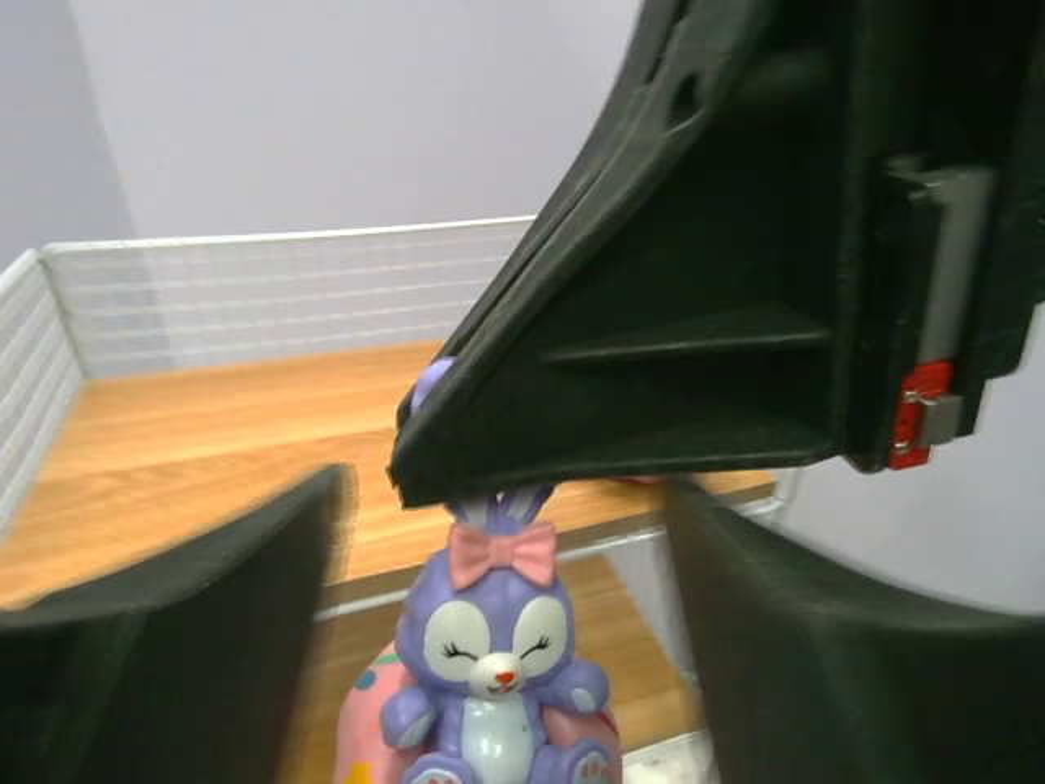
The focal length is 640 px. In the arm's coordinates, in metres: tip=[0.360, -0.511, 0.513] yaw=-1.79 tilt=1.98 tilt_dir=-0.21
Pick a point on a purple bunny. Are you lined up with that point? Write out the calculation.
Purple bunny: at (490, 654)
Where the gripper would land, going straight down: (501, 686)
Error right in the image ≈ 0.000 m
Error up in the image ≈ -0.038 m (measured parallel to the ground, though from here the point appears above the landing spot)
Image right, in the arm's axes = (cos(yaw), sin(yaw)) = (cos(-1.79), sin(-1.79)) = (-0.217, -0.976)
Image up, in the arm's axes = (-sin(yaw), cos(yaw)) = (0.976, -0.217)
Move = error right · image right + error up · image up = 0.000 · (-0.217, -0.976) + (-0.038) · (0.976, -0.217) = (-0.037, 0.008) m
Target = tip + move = (0.360, -0.511) + (-0.037, 0.008) = (0.323, -0.503) m
Length of the move = √((-0.037)² + 0.008²) = 0.038 m
Lined up (within 0.02 m)? 0.038 ≥ 0.02, so no
